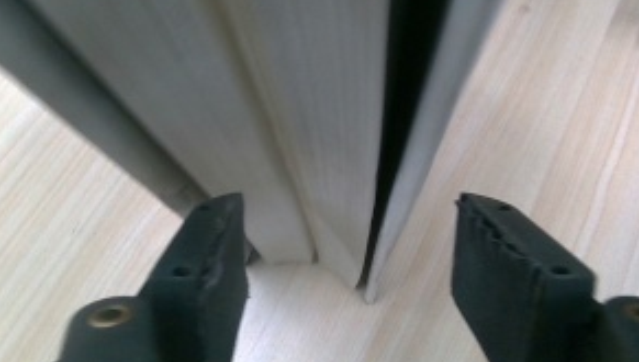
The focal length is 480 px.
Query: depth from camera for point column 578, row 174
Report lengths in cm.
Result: It's 22.7 centimeters away.
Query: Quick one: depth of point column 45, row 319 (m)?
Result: Estimated at 0.221 meters.
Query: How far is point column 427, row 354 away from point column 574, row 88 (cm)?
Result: Just about 15.0 centimeters.
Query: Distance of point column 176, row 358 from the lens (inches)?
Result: Estimated at 2.8 inches.
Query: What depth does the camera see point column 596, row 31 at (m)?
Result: I'd estimate 0.253 meters.
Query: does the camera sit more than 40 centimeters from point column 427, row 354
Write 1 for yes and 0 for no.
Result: 0
